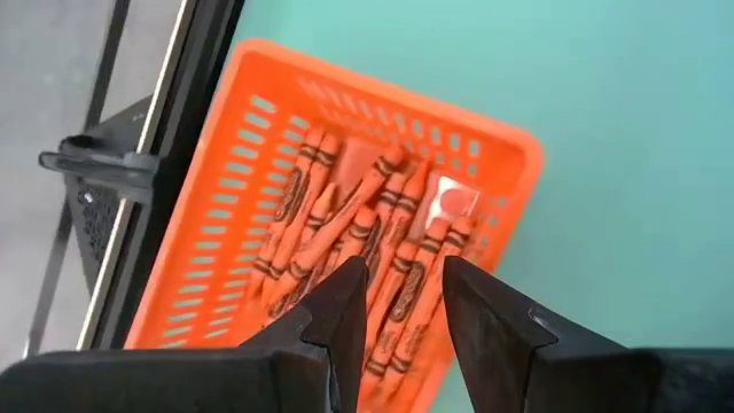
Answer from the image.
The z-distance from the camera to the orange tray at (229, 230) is 15.7 cm.
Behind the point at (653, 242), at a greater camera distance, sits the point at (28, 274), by 127.8 cm.
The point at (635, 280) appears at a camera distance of 14.0 cm.
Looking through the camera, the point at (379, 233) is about 15.6 cm away.
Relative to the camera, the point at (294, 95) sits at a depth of 14.8 cm.
